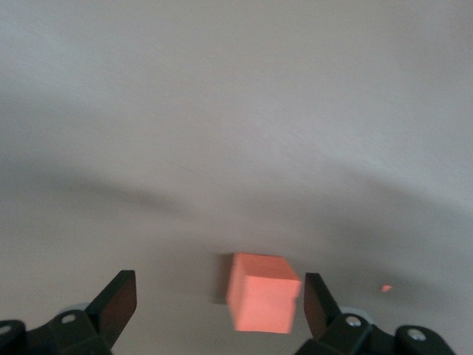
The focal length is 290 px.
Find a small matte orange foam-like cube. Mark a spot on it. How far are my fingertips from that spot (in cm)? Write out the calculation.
Where the fingertips would meet: pixel (220, 289), depth ≈ 16.4 cm
Small matte orange foam-like cube: pixel (264, 284), depth ≈ 28.6 cm
Ahead = object depth − fingertip depth = 28.6 − 16.4 = 12.2 cm
Right of the fingertips ≈ 3.6 cm
Down from the fingertips ≈ 4.1 cm
Distance = √(ahead² + right² + down²) = √(12.2² + 3.6² + 4.1²) = 13.4 cm
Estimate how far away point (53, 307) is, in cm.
31.2
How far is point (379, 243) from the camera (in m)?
0.370
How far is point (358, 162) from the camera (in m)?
0.347
